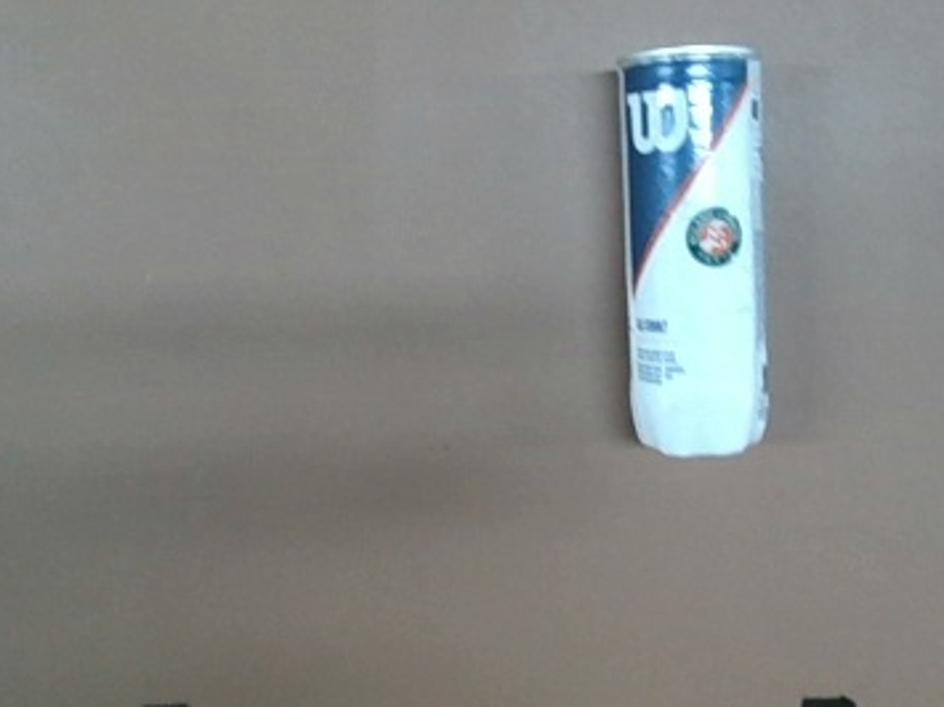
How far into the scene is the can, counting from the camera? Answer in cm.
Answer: 50.4
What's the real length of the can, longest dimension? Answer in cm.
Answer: 20.7
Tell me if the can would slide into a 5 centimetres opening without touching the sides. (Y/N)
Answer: N
